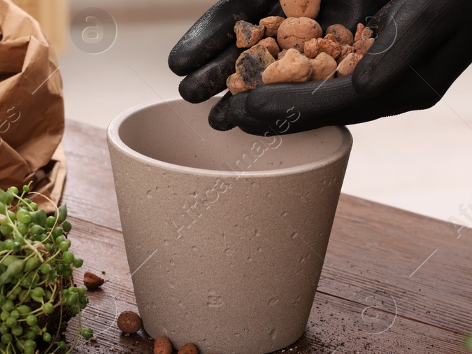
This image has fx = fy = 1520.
Q1. Tell me how wide the grey ceramic flowerpot located at (x=225, y=223) is. Answer in millimetres. Leave out the unit.
A1. 136

Q2. Estimate the camera's range to the grey ceramic flowerpot located at (x=225, y=223). Answer in millimetres. Leave out the unit.
A2. 768

